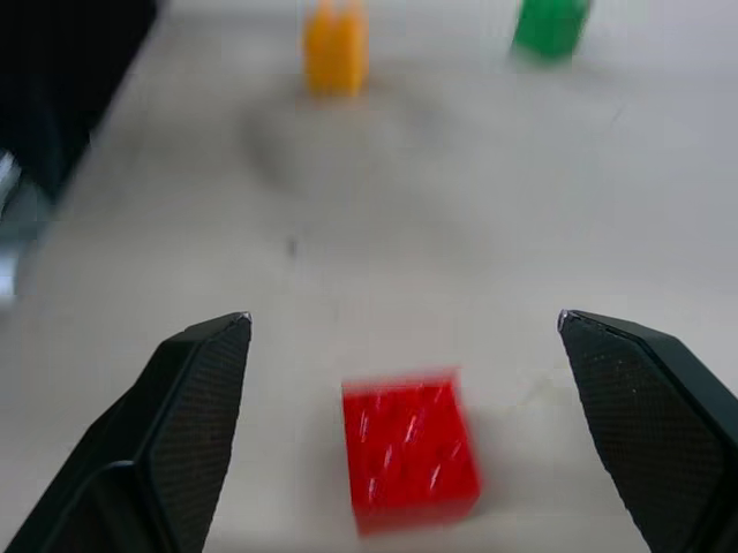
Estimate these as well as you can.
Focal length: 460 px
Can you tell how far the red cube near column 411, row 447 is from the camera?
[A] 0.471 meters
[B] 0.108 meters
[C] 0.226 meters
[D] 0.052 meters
[B] 0.108 meters

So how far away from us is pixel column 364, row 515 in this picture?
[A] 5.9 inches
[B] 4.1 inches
[B] 4.1 inches

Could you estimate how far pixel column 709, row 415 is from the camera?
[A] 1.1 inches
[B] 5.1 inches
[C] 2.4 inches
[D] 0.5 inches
[C] 2.4 inches

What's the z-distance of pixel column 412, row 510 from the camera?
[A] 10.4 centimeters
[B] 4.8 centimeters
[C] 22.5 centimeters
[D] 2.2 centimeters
[A] 10.4 centimeters

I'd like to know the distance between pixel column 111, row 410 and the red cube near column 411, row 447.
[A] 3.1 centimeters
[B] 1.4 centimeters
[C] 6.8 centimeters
[C] 6.8 centimeters

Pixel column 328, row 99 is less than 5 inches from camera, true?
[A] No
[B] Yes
[A] No

